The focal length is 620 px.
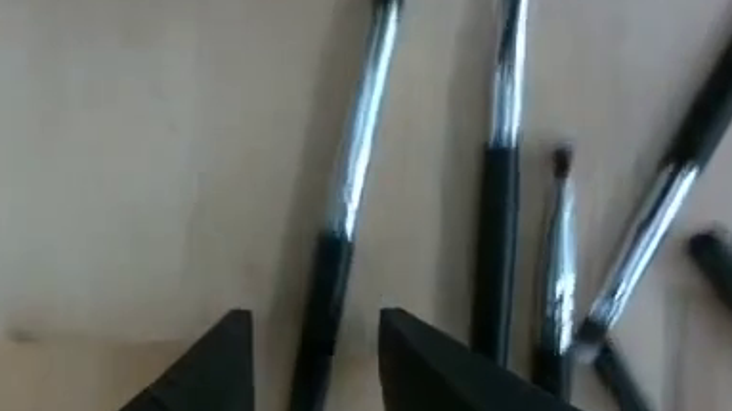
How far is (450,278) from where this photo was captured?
118mm

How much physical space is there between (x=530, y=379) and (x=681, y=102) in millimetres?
60

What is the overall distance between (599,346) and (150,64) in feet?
0.320

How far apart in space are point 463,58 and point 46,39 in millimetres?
78

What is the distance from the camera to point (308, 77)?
116mm

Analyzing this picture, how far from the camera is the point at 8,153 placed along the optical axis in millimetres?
105

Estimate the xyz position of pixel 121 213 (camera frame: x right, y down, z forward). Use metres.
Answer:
(-0.045, 0.001, 0.108)

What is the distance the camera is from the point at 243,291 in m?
0.111

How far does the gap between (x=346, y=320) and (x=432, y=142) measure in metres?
0.037

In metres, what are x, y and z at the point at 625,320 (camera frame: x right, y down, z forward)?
(0.048, 0.022, 0.124)

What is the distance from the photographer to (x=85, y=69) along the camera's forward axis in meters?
0.109

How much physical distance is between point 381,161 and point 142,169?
4.4 cm

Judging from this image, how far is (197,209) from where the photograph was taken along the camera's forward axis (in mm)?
111

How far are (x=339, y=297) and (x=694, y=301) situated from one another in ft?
0.221

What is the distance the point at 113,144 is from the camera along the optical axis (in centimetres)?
10.9

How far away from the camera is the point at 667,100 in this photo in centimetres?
12.8

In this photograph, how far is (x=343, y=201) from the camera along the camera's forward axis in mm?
116

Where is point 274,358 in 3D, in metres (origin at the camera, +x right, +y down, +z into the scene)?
(-0.017, 0.028, 0.111)
